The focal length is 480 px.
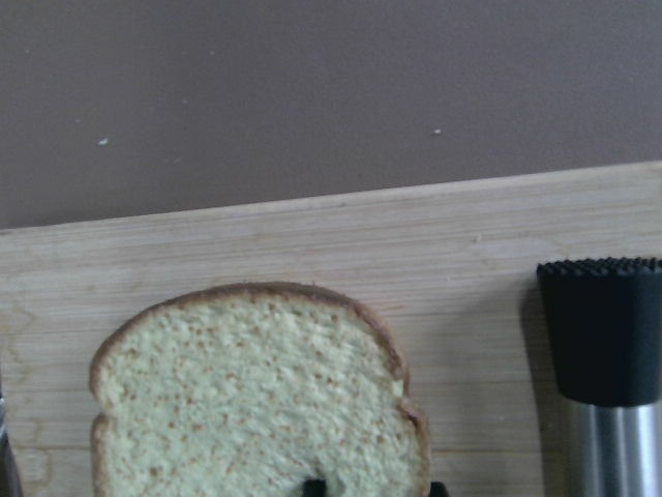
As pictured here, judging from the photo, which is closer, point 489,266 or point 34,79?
point 489,266

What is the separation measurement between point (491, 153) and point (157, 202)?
5.09 inches

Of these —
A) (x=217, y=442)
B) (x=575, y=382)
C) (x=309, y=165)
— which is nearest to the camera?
(x=575, y=382)

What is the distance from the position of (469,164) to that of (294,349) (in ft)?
0.29

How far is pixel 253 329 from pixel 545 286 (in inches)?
3.47

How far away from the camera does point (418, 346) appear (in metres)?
0.16

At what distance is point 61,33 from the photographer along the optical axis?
0.646 feet

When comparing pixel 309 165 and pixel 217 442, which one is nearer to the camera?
pixel 217 442

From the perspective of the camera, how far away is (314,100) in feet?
0.59

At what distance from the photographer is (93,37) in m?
0.19

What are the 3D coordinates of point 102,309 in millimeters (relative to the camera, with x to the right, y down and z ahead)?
(-85, 23, 178)

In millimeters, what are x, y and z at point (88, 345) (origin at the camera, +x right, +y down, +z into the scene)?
(-91, 37, 179)

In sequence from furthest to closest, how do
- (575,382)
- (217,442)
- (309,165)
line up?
1. (309,165)
2. (217,442)
3. (575,382)

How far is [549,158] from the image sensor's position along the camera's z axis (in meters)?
0.17

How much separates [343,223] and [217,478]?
92 mm

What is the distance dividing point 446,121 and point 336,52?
48mm

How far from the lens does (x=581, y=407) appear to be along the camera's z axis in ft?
0.43

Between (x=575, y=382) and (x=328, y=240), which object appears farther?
(x=328, y=240)

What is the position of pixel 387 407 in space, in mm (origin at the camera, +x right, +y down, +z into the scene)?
(17, 48, 144)

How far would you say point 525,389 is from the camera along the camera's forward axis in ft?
0.51

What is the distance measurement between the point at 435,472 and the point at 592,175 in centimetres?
11.0

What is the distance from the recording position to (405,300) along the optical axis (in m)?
0.16

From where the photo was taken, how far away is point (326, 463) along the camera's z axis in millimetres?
148
